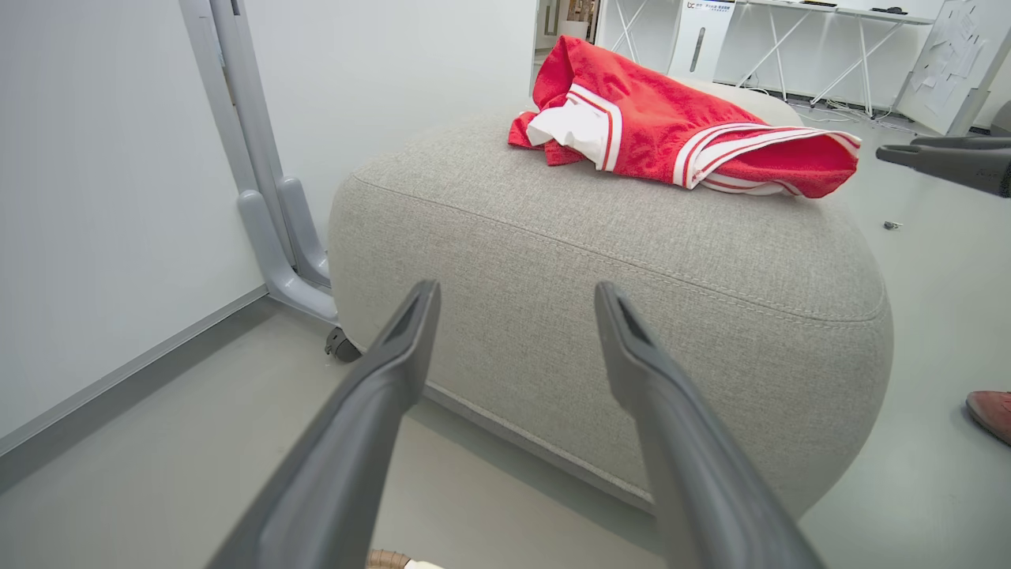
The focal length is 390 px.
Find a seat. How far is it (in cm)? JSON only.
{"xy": [616, 261], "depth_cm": 29.5}
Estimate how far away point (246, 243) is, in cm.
58.3
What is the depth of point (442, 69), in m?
0.871
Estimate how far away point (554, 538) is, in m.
0.415
